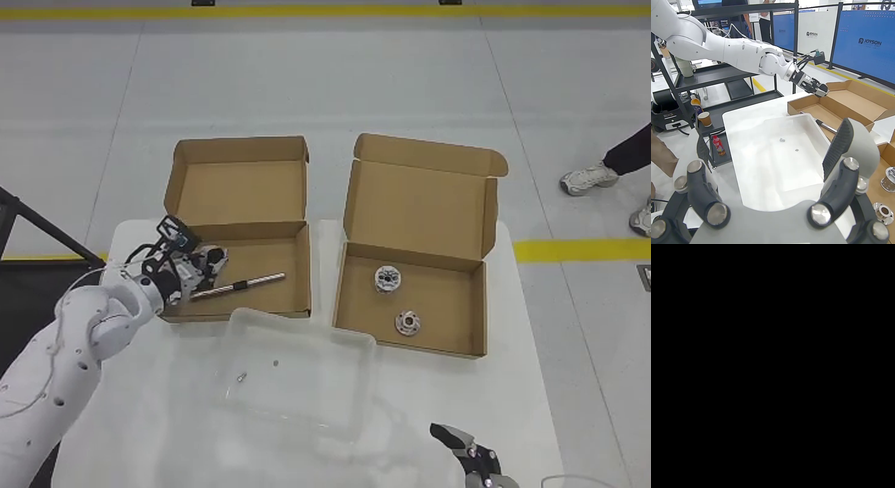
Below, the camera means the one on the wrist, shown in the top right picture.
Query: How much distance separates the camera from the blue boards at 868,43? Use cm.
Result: 200.4
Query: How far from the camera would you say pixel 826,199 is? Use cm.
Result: 6.6
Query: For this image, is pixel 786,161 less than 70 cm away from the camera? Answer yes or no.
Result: Yes
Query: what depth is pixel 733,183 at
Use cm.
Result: 117.2
